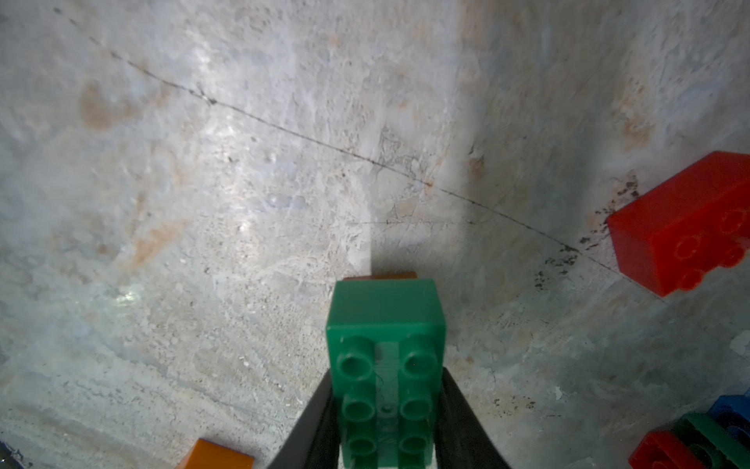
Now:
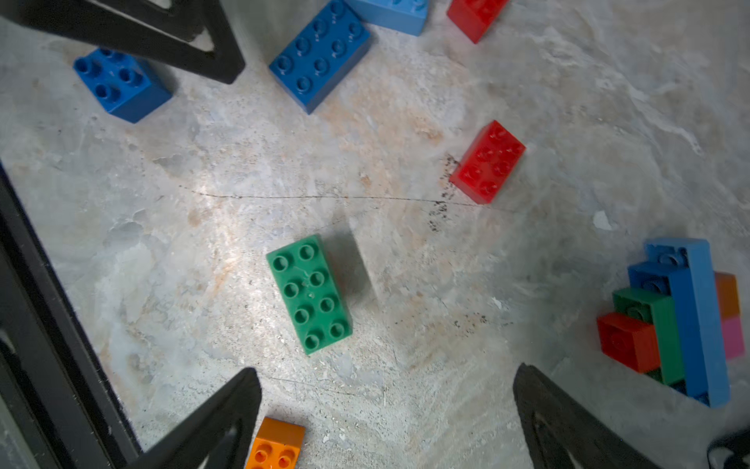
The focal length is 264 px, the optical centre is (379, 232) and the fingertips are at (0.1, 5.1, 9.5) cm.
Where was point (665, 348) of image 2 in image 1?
out of view
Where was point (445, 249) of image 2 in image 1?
[536, 316]
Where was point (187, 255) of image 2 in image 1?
[76, 184]
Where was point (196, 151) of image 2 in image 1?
out of view
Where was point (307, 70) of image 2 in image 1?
out of view
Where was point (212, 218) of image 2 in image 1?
[139, 125]
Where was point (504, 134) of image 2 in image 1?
out of view
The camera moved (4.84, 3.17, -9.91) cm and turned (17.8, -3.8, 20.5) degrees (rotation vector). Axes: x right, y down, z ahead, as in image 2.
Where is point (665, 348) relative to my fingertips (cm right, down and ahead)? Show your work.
In image 1: out of view, so can't triangulate
Depth by eye ~ 20.1 cm
Right of the camera ~ 21.8 cm
Down from the camera ~ 8.3 cm
From the fingertips = (right, down, depth) - fingertips = (21.8, 8.3, 20.1) - (0.1, 5.1, 9.5) = (21.7, 3.2, 10.6) cm
Between the fingers? no
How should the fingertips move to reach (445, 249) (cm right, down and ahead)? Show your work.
In image 1: (536, 316)
Lens distortion: small
Corrected for the turn = (536, 316) rotated by (-17.8, 3.8, -20.5) degrees = (623, 344)
Disparity in x = 623 - 445 = 178 px
Pixels from centre = 623 - 379 = 244 px
Depth = (focal length * move right - pixels from centre * move ahead) / disparity = (264 * 4.84 - 244 * (-9.91)) / 178 = (1277.76 - (-2418.04)) / 178 = 3695.8 / 178 = 20.8 cm
Right of the camera = (x - centre x) * depth / focal length = (445 - 379) * 20.8 / 264 = 5.2 cm
Down from the camera = (y - centre y) * depth / focal length = (249 - 232) * 20.8 / 264 = 1.3 cm
From the fingertips = (right, down, depth) - fingertips = (5.2, 1.3, 20.8) - (0.1, 5.1, 9.5) = (5.1, -3.8, 11.3) cm
Between the fingers? no
